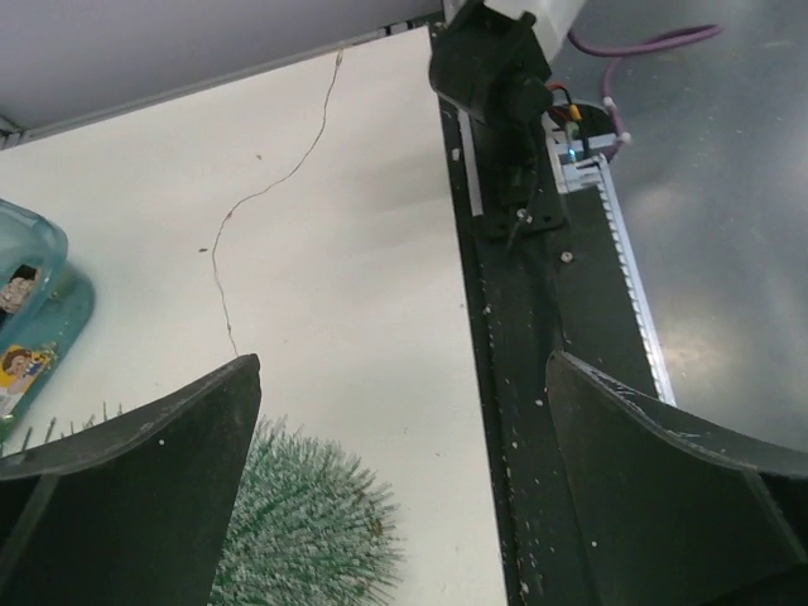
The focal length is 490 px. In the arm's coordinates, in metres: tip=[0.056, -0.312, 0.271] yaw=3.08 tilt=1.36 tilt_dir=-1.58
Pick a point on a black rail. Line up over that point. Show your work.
Black rail: pixel (537, 379)
Spot straight below the gripper: (494, 480)
Gap right in the image ≈ 0.040 m
Gap up in the image ≈ 0.075 m
Image right, in the arm's axes = (cos(yaw), sin(yaw)) = (cos(3.08), sin(3.08)) = (-0.998, 0.062)
Image up, in the arm's axes = (-sin(yaw), cos(yaw)) = (-0.062, -0.998)
Move = gap right × image right + gap up × image up = 0.040 × (-0.998, 0.062) + 0.075 × (-0.062, -0.998) = (-0.045, -0.072) m
Goal = tip + move = (0.056, -0.312) + (-0.045, -0.072) = (0.011, -0.384) m
Distance to move = √((-0.045)² + (-0.072)²) = 0.085 m
Lined up already (within 0.02 m)? 0.085 ≥ 0.02, so no
